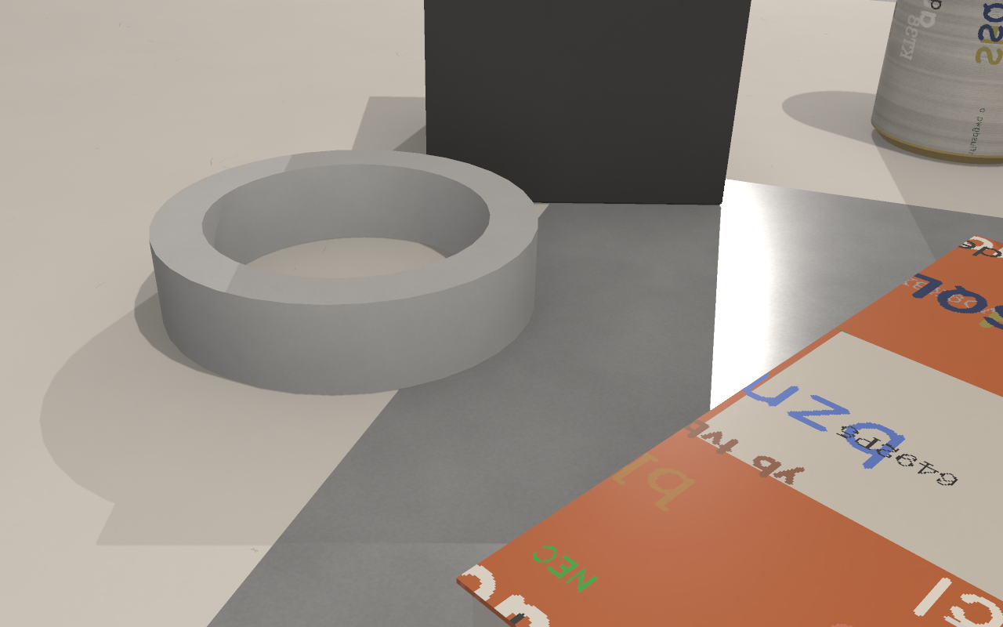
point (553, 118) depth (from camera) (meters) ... 0.316
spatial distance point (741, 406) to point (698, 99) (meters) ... 0.159
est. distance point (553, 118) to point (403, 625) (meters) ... 0.194
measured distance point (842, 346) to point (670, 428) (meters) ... 0.041
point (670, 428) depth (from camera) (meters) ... 0.217
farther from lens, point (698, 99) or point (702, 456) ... point (698, 99)
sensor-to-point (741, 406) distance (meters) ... 0.182
